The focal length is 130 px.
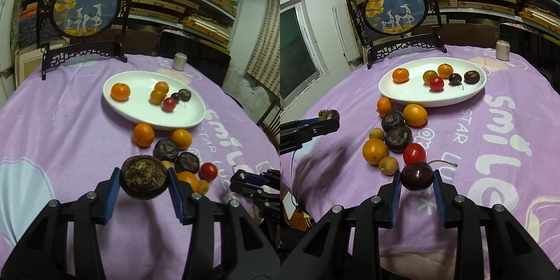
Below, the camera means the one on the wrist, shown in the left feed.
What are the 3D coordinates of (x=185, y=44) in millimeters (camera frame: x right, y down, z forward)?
(455, -954, 1020)

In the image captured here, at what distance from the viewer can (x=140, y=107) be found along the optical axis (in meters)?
0.294

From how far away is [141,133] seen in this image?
20.9cm

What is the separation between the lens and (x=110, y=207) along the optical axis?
7.5 centimetres

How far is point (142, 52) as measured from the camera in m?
1.095

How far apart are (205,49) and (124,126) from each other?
145.8cm

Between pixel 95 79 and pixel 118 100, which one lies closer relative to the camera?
pixel 118 100

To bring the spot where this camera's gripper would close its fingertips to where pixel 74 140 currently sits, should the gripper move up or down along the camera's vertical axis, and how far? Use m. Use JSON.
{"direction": "up", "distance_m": 0.030}

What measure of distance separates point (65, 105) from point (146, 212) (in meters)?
0.271

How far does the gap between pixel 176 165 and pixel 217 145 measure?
0.136 m

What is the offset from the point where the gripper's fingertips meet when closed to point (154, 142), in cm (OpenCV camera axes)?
(2.3, -2.6, 10.4)

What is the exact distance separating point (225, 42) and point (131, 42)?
3.849ft

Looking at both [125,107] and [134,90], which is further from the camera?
[134,90]

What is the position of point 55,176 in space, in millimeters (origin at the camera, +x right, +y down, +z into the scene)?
(-119, 52, 154)

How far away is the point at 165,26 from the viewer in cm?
97.9

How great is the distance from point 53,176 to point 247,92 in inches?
71.92

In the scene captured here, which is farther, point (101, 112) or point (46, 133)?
point (101, 112)

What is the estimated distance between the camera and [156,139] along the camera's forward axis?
243 mm

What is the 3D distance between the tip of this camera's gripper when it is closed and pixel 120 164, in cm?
7.3

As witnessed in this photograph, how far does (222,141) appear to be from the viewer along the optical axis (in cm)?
27.5

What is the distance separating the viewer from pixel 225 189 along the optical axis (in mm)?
188

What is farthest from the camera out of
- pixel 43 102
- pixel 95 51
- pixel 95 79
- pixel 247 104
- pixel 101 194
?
pixel 247 104

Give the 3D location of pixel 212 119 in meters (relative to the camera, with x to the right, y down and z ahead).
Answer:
(0.207, -0.059, 0.331)

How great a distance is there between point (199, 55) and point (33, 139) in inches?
61.09

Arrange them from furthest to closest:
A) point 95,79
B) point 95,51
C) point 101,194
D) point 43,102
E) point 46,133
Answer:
point 95,51 > point 95,79 > point 43,102 > point 46,133 > point 101,194

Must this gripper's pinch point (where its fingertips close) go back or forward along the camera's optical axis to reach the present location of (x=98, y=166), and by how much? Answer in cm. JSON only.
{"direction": "forward", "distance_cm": 5.4}

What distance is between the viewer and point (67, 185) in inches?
6.00
